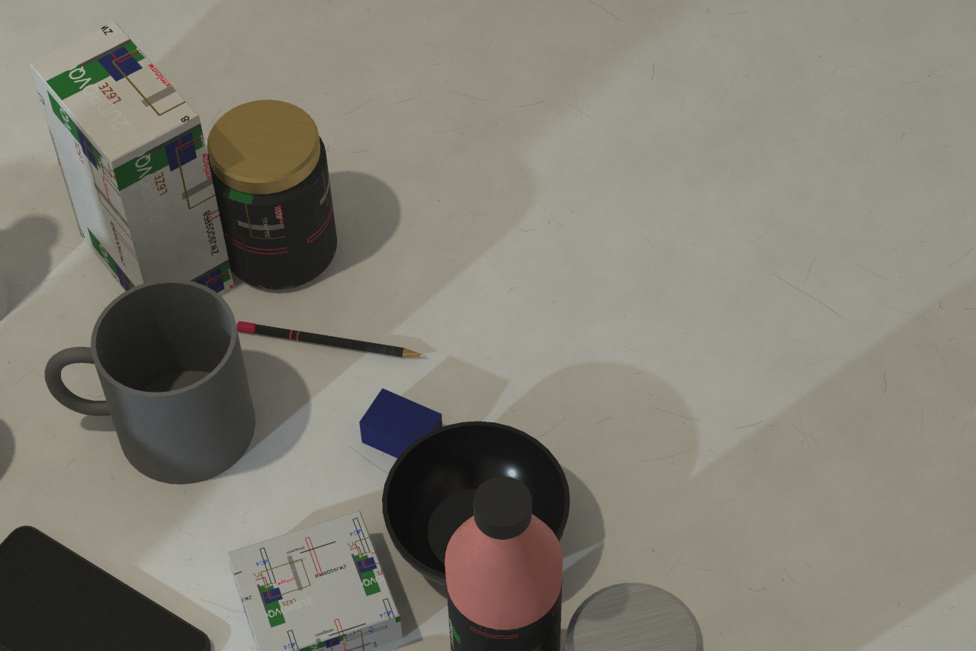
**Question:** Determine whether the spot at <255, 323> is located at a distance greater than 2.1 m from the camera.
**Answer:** no

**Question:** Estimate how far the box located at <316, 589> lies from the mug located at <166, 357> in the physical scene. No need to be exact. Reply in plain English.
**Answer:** It comes to 0.2 m.

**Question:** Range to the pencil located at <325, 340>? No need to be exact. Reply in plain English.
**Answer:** It's about 1.3 m away.

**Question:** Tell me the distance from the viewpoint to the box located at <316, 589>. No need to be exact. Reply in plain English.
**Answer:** Its depth is about 1.1 m.

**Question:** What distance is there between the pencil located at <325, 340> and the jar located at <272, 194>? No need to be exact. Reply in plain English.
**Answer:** About 0.1 m apart.

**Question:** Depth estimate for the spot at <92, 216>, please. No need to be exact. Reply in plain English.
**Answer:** 1.3 m or so.

